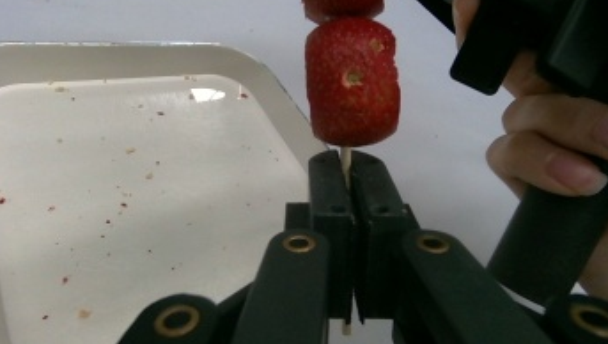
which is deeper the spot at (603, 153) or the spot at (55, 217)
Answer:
The spot at (55, 217)
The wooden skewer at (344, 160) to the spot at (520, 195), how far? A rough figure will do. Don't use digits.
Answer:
Three inches
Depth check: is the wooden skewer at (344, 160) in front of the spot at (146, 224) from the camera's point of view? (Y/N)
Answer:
Y
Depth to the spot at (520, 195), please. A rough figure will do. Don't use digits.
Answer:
Five inches
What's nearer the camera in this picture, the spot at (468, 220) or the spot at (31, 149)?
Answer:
The spot at (31, 149)
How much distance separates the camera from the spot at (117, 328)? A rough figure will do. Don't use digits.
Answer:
Five inches
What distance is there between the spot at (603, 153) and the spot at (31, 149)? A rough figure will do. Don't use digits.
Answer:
Eight inches
